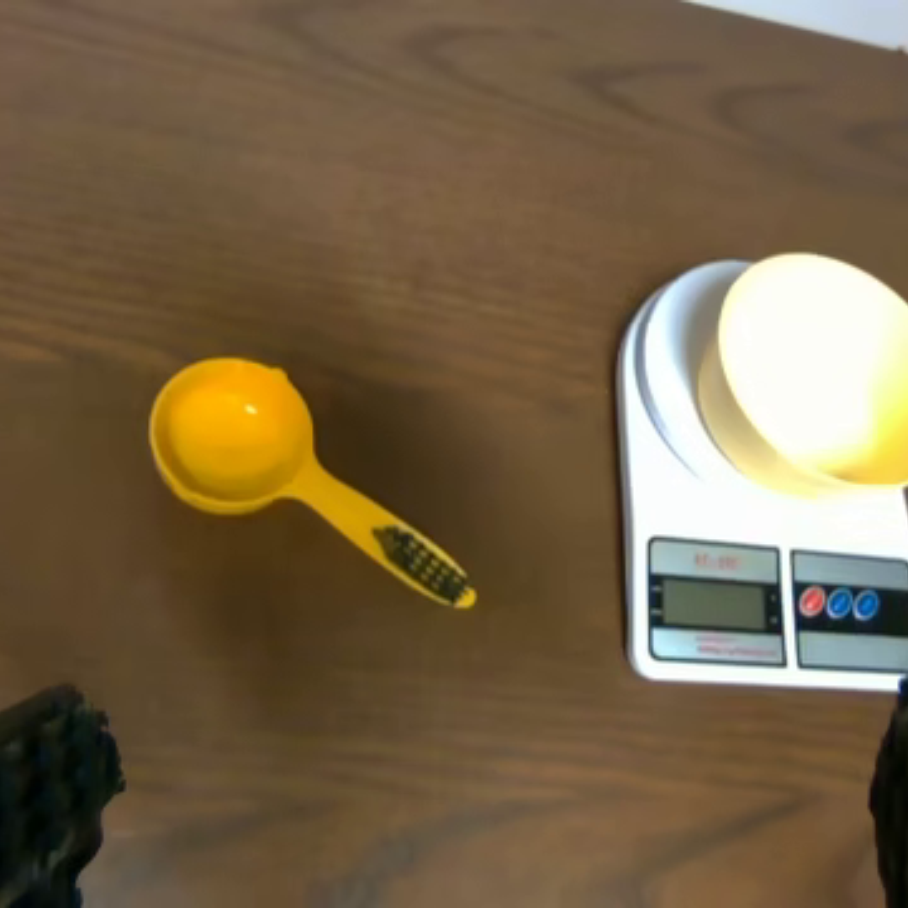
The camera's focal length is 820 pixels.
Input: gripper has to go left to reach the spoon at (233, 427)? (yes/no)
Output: yes
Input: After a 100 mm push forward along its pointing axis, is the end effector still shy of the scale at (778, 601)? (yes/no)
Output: yes
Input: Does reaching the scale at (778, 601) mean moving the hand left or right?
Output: right
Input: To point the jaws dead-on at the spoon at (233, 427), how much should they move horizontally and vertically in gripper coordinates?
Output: 11.7 cm to the left, then 7.5 cm down
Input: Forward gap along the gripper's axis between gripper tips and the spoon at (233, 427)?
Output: 25.5 cm
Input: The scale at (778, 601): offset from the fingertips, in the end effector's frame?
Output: 12.8 cm to the right, then 15.5 cm down, then 23.9 cm forward
